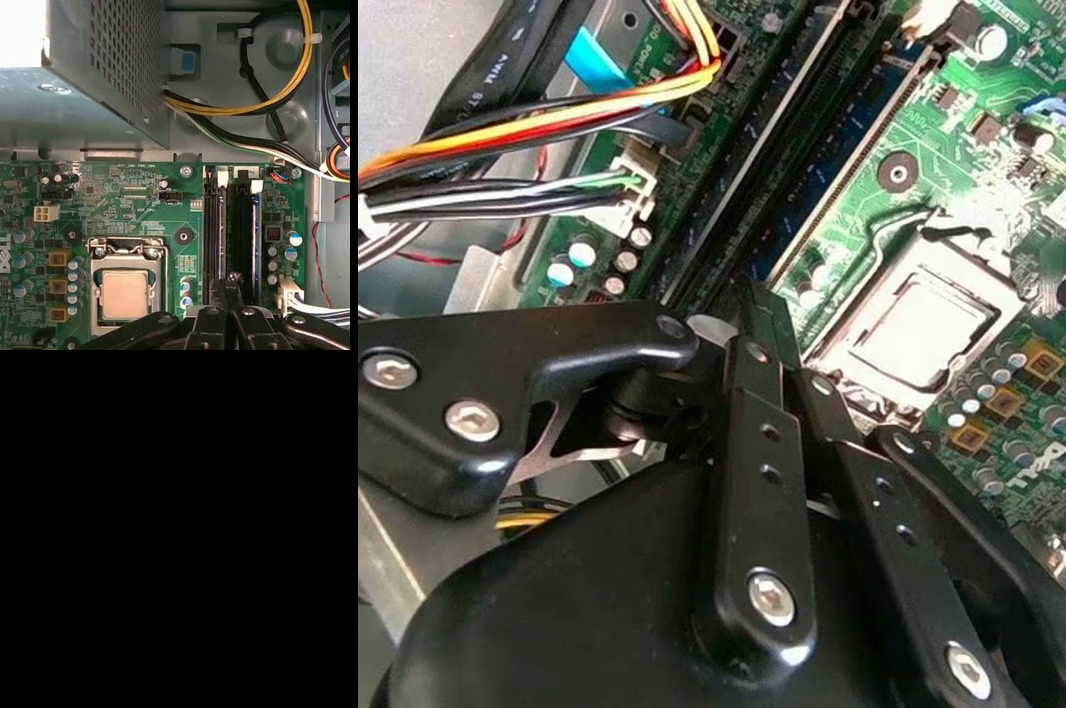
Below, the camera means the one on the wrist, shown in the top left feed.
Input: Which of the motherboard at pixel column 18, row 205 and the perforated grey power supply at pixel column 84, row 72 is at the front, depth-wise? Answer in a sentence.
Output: Comparing how far the motherboard at pixel column 18, row 205 and the perforated grey power supply at pixel column 84, row 72 are from the camera, the nearer is the perforated grey power supply.
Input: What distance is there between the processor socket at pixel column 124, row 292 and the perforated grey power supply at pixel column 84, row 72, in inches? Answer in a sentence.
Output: The vector from the processor socket at pixel column 124, row 292 to the perforated grey power supply at pixel column 84, row 72 has a length of 6.2 inches.
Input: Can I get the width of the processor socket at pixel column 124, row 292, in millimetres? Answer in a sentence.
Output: The width across the processor socket at pixel column 124, row 292 works out to 30 millimetres.
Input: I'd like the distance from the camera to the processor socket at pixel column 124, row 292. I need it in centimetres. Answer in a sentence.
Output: From the viewpoint of this photo, the processor socket at pixel column 124, row 292 is 18.7 centimetres away.
